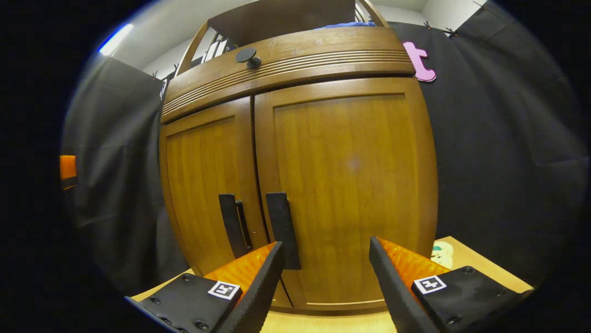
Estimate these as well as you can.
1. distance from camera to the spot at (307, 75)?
24.9 centimeters
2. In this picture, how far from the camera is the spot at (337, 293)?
26.7 centimeters
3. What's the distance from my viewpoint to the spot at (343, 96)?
24.0 centimeters
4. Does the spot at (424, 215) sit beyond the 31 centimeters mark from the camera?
no
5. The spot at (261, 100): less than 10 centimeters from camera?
no
